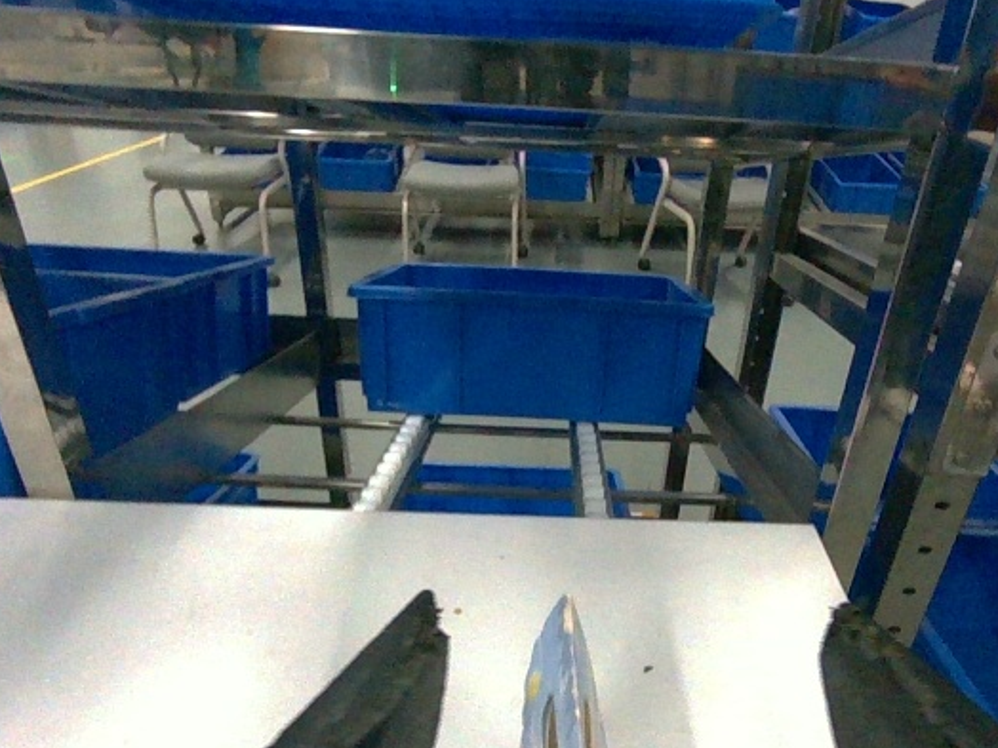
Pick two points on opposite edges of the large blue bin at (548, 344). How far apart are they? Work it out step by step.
Physical size ≈ 44.6 cm
Opposite edges: (360, 335), (699, 352)
Size in pixels = sqrt((699 - 360)^2 + (352 - 335)^2) = 339 px
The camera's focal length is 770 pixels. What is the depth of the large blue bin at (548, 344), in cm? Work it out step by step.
Depth = focal length * physical size / size in pixels = 770 * 44.6 / 339 = 101.3 cm
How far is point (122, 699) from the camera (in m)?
0.45
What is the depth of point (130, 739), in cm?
42.5
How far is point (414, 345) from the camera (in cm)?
100.8
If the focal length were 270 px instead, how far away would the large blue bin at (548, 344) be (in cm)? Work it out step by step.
Depth = focal length * physical size / size in pixels = 270 * 44.6 / 339 = 35.5 cm
